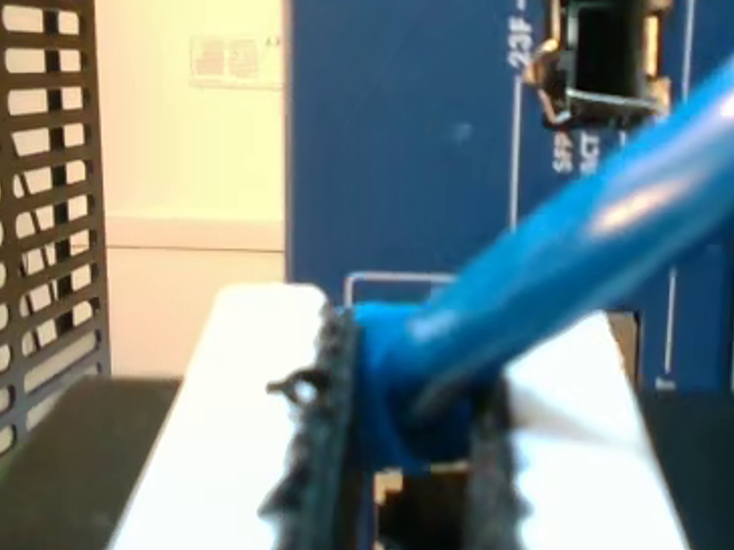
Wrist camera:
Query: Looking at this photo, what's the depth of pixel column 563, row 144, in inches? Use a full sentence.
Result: Pixel column 563, row 144 sits 4.7 inches from the camera.
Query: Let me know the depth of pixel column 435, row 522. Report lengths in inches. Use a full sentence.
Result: Pixel column 435, row 522 sits 5.1 inches from the camera.
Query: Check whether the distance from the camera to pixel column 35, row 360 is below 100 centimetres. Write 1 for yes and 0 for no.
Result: 1
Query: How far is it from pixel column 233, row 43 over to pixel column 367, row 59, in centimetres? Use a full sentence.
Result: The 3D distance between pixel column 233, row 43 and pixel column 367, row 59 comes to 232.4 centimetres.
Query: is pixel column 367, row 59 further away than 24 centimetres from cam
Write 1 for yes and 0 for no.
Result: 0
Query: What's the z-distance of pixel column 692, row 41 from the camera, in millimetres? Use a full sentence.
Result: Pixel column 692, row 41 lies at roughly 117 millimetres from the camera.
